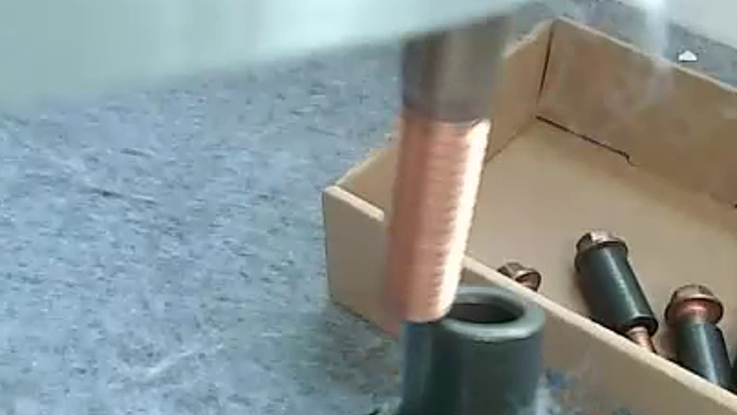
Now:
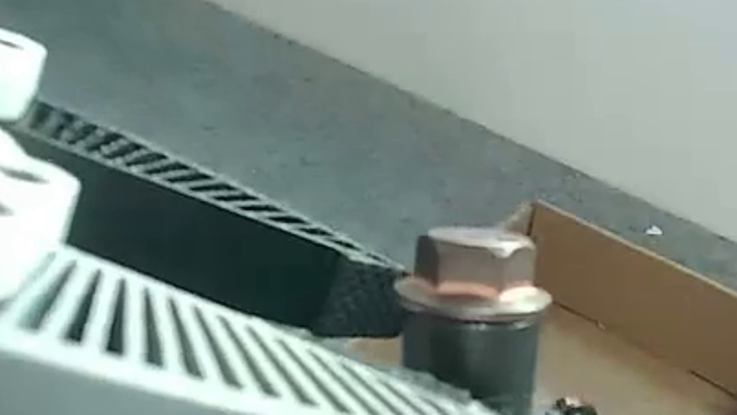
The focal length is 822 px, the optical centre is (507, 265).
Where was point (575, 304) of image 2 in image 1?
[602, 137]
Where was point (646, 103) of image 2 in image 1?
out of view
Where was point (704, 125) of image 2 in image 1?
out of view
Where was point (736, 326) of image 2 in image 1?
out of view
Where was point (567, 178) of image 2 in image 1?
[590, 2]
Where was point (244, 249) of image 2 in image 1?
moved
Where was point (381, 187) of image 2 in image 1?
hidden
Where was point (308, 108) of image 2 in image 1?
out of view
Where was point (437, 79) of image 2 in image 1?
out of view
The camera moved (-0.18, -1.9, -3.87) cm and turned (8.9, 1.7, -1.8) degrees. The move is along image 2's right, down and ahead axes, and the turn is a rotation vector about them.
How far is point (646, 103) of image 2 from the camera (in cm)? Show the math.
In image 1: out of view, so can't triangulate
Estimated depth ≈ 51.3 cm
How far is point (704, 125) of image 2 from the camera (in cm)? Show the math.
In image 1: out of view, so can't triangulate
Estimated depth ≈ 49.8 cm
